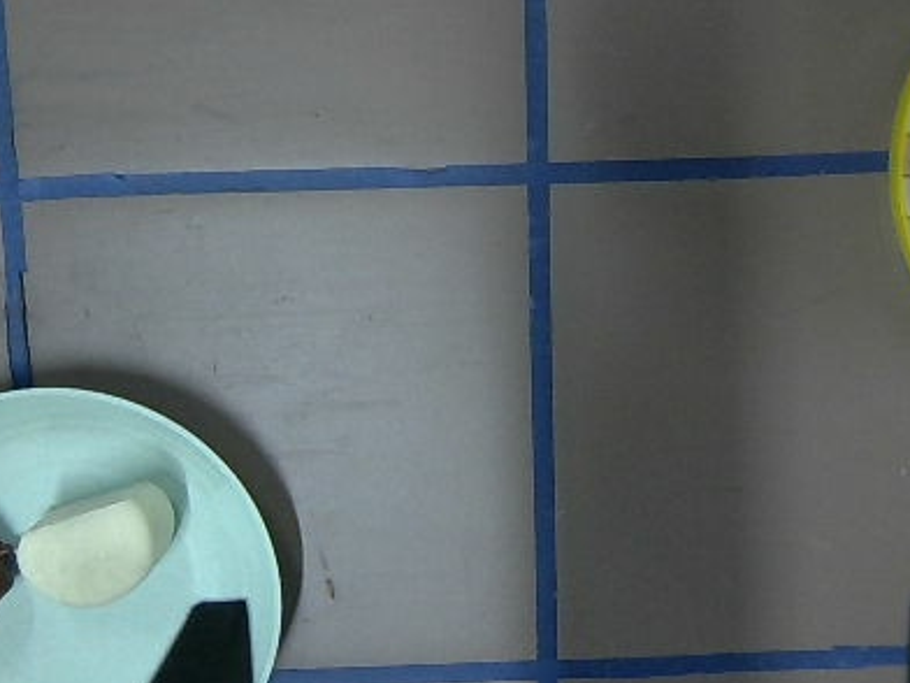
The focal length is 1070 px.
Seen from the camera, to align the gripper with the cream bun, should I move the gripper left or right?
left
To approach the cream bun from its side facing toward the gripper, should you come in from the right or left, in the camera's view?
right
